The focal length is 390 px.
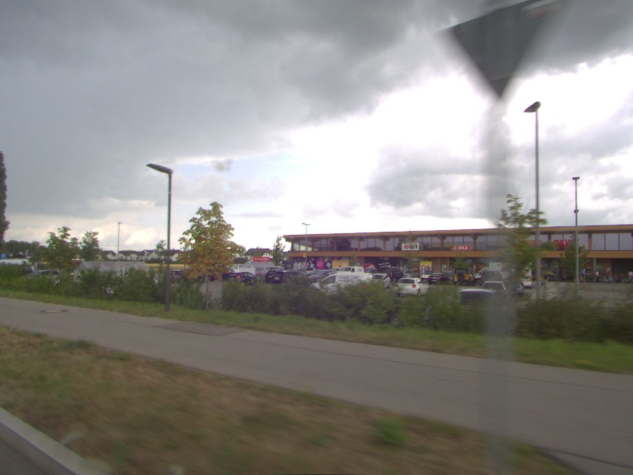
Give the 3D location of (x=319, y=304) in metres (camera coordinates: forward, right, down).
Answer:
(14.53, 0.09, 2.44)

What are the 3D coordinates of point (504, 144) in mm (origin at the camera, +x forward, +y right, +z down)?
(1922, 925, -440)

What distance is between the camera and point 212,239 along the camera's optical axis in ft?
59.4

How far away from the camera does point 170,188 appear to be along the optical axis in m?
11.2

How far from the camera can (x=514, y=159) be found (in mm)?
1796

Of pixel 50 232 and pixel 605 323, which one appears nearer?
pixel 605 323

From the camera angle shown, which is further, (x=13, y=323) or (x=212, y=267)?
(x=212, y=267)

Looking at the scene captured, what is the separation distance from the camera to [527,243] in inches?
448

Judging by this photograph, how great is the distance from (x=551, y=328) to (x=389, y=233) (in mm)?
68299

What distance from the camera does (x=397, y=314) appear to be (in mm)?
11500

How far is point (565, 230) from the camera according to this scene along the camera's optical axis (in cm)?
6010

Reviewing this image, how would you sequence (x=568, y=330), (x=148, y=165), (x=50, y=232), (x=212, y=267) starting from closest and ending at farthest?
1. (x=568, y=330)
2. (x=148, y=165)
3. (x=212, y=267)
4. (x=50, y=232)

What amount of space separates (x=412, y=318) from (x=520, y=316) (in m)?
2.79

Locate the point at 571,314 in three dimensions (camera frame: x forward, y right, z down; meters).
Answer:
(8.51, 5.61, 1.63)

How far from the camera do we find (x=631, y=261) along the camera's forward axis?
57557 millimetres

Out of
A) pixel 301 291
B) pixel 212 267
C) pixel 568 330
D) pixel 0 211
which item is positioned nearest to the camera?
pixel 568 330

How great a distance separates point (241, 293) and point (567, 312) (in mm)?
10088

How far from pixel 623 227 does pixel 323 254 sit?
157 ft

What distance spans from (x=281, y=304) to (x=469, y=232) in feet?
203

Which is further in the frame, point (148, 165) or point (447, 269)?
point (447, 269)

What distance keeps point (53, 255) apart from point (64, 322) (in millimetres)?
20245

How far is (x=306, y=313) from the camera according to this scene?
42.8 ft

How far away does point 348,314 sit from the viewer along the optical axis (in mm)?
10761
